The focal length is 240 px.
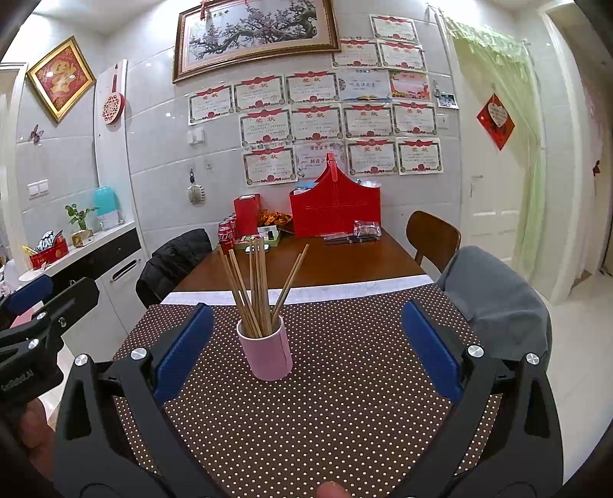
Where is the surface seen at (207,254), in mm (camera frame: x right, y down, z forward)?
(-469, 86, 1048)

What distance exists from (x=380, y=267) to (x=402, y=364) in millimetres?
403

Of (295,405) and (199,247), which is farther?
(199,247)

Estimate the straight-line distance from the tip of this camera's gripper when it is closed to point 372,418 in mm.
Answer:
299

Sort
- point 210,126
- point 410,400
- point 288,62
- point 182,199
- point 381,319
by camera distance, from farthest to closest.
point 182,199 > point 210,126 > point 288,62 > point 381,319 > point 410,400

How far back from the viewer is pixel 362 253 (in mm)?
874

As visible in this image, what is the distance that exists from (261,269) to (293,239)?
673mm

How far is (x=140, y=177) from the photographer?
1.222 meters

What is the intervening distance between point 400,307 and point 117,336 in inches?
57.70

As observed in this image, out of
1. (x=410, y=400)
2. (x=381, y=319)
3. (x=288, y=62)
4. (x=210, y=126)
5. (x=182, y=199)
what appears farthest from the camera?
(x=182, y=199)

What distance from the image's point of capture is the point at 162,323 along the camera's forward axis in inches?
20.60

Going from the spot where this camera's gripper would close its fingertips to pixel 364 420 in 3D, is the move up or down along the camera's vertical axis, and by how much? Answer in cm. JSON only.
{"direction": "down", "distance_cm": 24.4}

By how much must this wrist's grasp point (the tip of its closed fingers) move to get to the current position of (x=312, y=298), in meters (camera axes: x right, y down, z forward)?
(0.014, 0.130, 0.488)

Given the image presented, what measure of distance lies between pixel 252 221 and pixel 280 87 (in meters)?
0.730

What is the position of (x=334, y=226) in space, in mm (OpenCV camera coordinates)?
(126, -48, 1089)

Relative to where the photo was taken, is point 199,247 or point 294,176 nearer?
point 199,247

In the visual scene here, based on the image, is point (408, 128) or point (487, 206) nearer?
point (408, 128)

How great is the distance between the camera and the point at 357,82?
104.7 centimetres

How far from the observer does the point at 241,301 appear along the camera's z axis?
1.301 feet

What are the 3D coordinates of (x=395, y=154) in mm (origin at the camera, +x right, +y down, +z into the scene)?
(476, -446, 1167)

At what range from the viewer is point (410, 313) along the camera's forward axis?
0.103 m

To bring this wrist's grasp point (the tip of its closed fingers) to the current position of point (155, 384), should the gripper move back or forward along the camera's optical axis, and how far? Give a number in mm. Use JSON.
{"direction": "back", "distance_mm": 72}

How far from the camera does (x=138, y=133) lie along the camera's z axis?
112.7 cm

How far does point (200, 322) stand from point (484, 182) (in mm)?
1772

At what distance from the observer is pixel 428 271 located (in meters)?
1.296

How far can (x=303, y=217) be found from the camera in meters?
1.091

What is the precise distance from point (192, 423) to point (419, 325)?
1.326 ft
